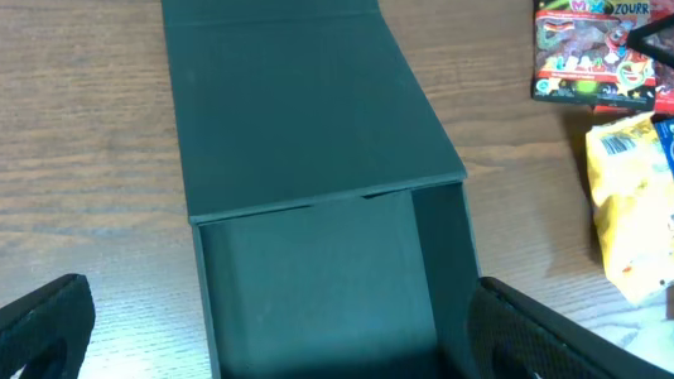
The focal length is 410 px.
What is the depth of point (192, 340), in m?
0.32
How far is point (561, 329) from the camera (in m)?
0.07
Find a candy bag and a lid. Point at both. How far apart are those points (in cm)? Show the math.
Candy bag: at (634, 195), depth ≈ 37.0 cm
Lid: at (308, 125), depth ≈ 30.2 cm
Gap across the image ≈ 30.9 cm
Depth gap = 37.0 − 30.2 = 6.8 cm
Total distance = √(gap across the image² + depth gap²) = √(30.9² + 6.8²) = 31.6 cm
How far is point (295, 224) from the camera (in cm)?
35.0
